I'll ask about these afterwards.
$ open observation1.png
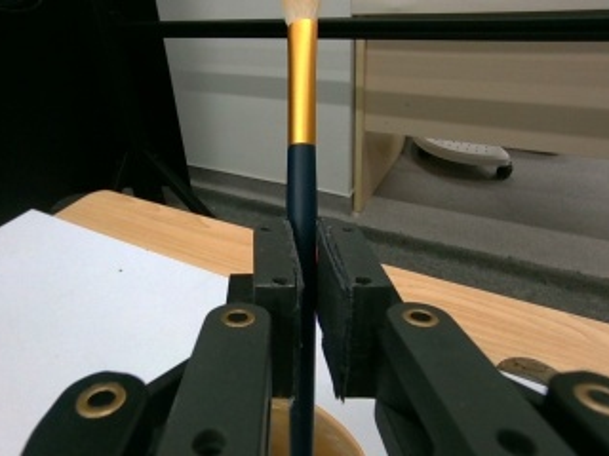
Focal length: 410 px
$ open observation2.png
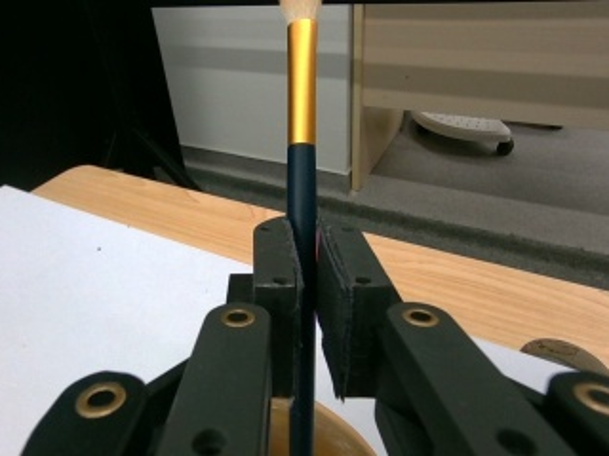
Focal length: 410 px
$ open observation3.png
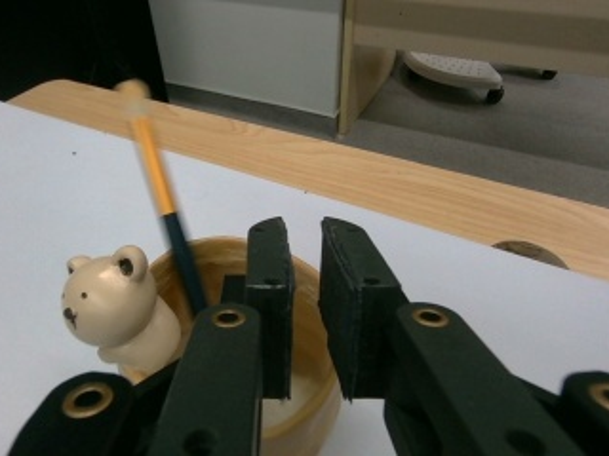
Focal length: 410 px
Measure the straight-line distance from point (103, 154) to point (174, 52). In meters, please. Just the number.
1.40
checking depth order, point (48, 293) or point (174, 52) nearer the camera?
point (48, 293)
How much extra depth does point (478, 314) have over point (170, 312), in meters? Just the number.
0.10
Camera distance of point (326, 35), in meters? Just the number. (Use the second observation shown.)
1.21
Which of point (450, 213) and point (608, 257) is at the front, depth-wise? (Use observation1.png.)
point (608, 257)
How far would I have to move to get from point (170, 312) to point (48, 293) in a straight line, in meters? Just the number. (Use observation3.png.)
0.16
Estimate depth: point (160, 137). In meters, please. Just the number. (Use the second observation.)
1.61
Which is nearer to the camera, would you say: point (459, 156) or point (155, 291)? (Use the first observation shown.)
point (155, 291)
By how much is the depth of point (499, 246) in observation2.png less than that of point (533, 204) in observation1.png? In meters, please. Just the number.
0.30
